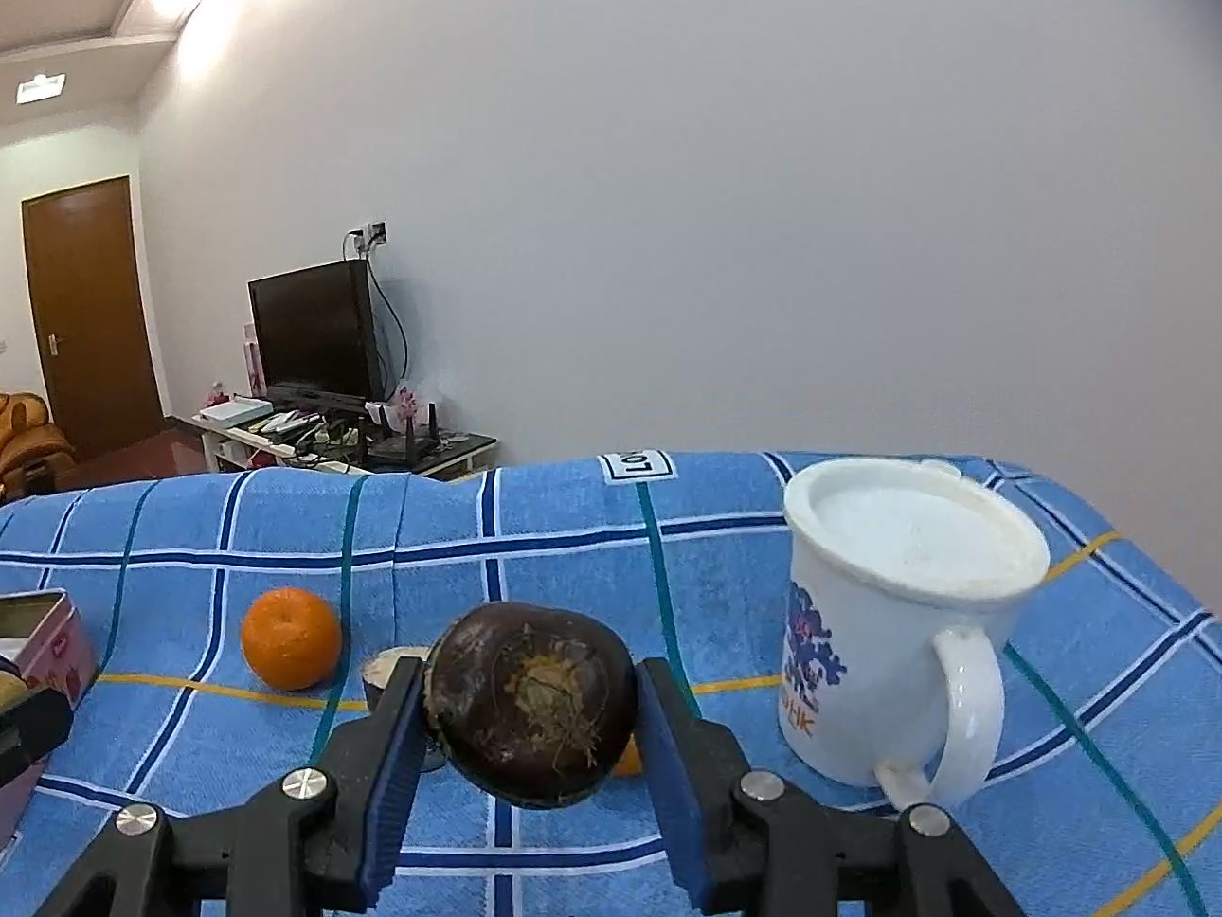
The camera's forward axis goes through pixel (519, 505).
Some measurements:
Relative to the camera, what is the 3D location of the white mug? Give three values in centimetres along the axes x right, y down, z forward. 10.8, 1.3, 13.8
